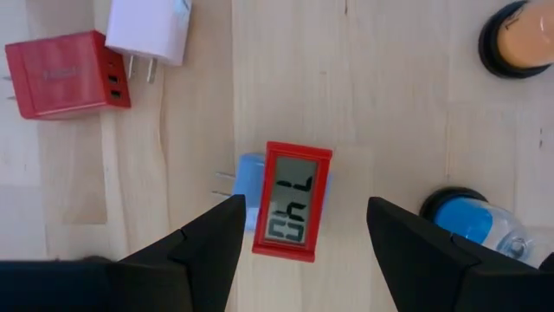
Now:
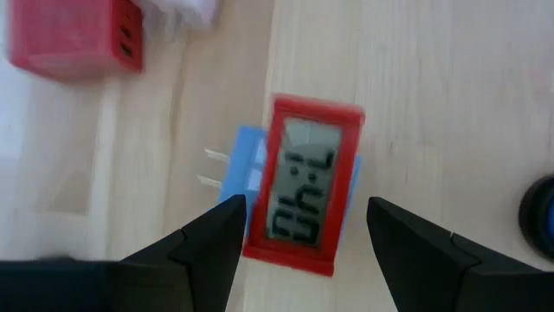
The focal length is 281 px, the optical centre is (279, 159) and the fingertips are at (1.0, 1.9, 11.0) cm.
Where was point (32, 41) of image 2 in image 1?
[38, 101]
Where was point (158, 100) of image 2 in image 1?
[148, 127]
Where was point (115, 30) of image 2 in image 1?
[105, 83]
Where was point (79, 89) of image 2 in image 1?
[78, 124]
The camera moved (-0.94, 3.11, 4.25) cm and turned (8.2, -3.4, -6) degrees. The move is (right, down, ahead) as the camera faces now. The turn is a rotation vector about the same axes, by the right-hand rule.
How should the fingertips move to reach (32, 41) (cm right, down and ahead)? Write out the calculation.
In image 1: (38, 101)
Lens distortion: small
With the camera's turn undone = (38, 101) rotated by (-8.2, 3.4, 6) degrees = (76, 121)
Shift in y = 121 − 41 = 80 px
Pixels from centre = 121 − 159 = -38 px
Depth = (focal length × move down − pixels from centre × move ahead) ÷ shift = (281 × 3.11 − (-38) × 4.25) ÷ 80 = (873.91 − (-161.5)) ÷ 80 = 1035.41 ÷ 80 = 12.9 cm
Right of the camera ≈ -11.5 cm
Down from the camera ≈ -5.5 cm
Offset = (right, down, depth) − fingertips = (-11.5, -5.5, 12.9) − (1.0, 1.9, 11.0) = (-12.5, -7.4, 1.9) cm
Between the fingers? no
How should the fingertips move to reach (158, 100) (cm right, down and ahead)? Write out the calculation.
In image 1: (148, 127)
Lens distortion: small
With the camera's turn undone = (148, 127) rotated by (-8.2, 3.4, 6) degrees = (171, 155)
Shift in y = 155 − 100 = 55 px
Pixels from centre = 155 − 159 = -4 px
Depth = (focal length × move down − pixels from centre × move ahead) ÷ shift = (281 × 3.11 − (-4) × 4.25) ÷ 55 = (873.91 − (-17)) ÷ 55 = 890.91 ÷ 55 = 16.2 cm
Right of the camera = (x − centre x) × depth ÷ focal length = (158 − 279) × 16.2 ÷ 281 = -7.0 cm
Down from the camera = (y − centre y) × depth ÷ focal length = (100 − 159) × 16.2 ÷ 281 = -3.4 cm
Offset = (right, down, depth) − fingertips = (-7.0, -3.4, 16.2) − (1.0, 1.9, 11.0) = (-8.0, -5.3, 5.2) cm
Between the fingers? no
